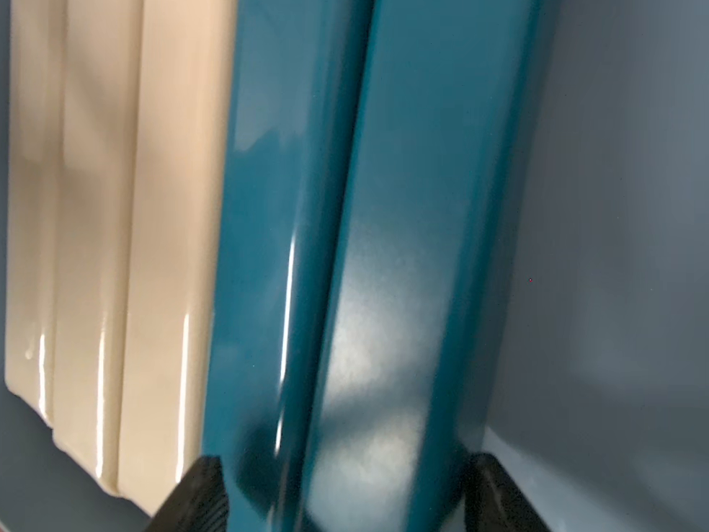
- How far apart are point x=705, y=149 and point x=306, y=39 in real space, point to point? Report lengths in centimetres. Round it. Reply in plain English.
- About 7 centimetres, straight-line.
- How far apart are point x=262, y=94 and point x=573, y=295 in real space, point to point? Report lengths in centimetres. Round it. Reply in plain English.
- About 7 centimetres, straight-line.
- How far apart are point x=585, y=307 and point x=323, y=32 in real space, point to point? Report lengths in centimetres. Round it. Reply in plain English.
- About 7 centimetres, straight-line.
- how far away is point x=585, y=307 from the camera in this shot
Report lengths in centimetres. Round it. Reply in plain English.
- The camera is 10 centimetres from point x=585, y=307.
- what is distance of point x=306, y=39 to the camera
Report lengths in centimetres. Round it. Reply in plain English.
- About 8 centimetres from the camera.
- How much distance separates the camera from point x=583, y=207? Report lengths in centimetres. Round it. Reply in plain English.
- Somewhere near 10 centimetres.
